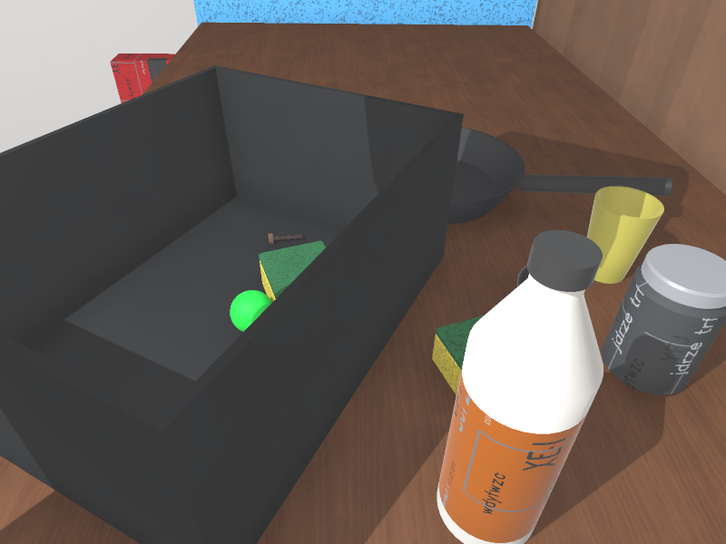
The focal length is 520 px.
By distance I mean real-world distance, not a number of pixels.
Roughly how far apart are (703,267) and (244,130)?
1.620ft

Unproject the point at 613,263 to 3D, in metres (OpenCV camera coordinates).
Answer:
(0.264, -0.009, 0.552)

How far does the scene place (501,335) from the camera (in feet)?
0.843

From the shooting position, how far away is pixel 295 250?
0.537 m

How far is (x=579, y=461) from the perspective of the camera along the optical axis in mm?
401

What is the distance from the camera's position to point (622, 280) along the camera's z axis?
0.577 meters

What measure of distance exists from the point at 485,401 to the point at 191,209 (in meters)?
0.475

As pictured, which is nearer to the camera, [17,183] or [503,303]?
[503,303]

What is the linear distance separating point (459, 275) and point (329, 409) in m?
0.243

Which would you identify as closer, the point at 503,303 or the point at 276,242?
the point at 503,303

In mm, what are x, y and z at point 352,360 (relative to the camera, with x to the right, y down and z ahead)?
(-8, 71, 417)

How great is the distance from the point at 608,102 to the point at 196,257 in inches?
33.36

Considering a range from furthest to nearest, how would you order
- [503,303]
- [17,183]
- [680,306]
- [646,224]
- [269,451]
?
[646,224] > [17,183] > [680,306] > [269,451] > [503,303]

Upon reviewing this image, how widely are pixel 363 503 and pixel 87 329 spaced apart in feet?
1.022

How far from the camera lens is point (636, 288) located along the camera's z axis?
420 millimetres

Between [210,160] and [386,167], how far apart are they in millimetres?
223

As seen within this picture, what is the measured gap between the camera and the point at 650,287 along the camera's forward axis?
1.344 feet

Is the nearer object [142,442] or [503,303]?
[142,442]

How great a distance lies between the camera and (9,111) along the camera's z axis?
7.508ft

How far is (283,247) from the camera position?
1.999 feet

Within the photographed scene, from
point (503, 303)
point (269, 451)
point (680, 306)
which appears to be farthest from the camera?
point (680, 306)

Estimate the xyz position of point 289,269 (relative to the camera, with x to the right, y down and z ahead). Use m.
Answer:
(-0.072, -0.002, 0.512)

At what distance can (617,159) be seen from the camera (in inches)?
32.12
